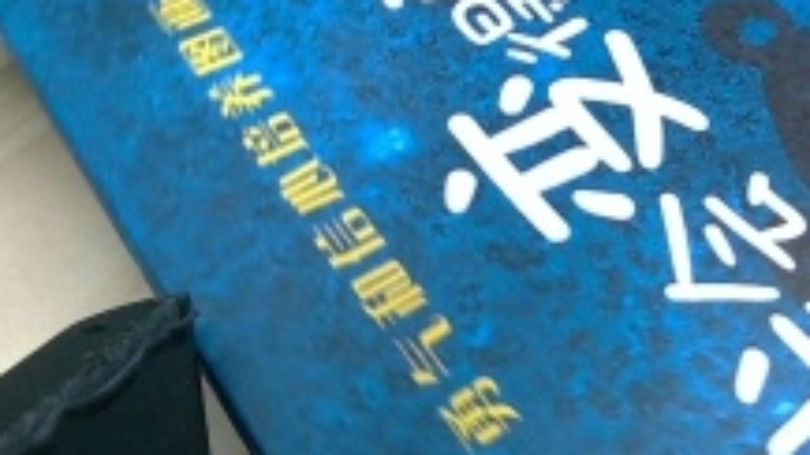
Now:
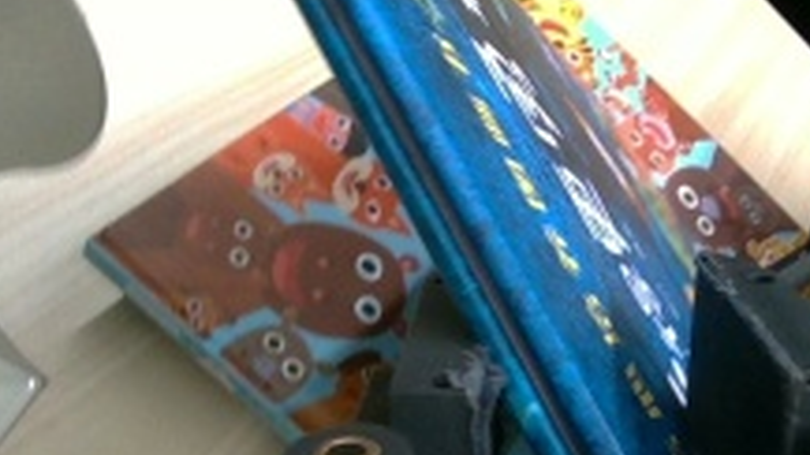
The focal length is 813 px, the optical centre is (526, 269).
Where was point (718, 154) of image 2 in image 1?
out of view
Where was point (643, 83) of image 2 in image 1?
out of view
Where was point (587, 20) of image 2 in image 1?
out of view
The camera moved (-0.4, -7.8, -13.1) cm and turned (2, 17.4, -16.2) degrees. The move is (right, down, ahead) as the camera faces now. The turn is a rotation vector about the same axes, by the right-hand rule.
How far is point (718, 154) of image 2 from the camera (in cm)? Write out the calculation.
Same point in image 1: out of view, so can't triangulate
Depth ≈ 41.2 cm
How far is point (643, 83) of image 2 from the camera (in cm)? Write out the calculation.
Same point in image 1: out of view, so can't triangulate
Depth ≈ 40.7 cm
